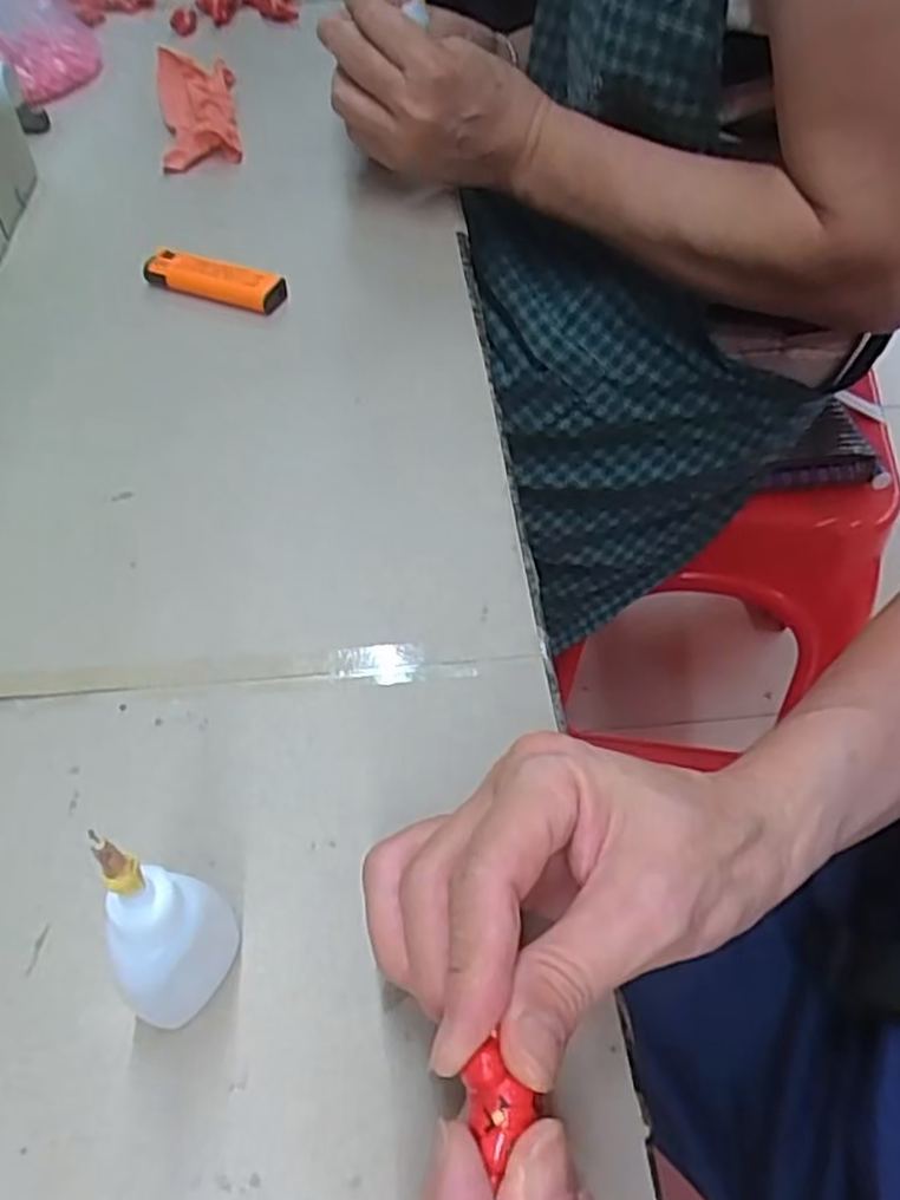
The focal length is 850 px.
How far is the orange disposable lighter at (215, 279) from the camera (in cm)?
47.7
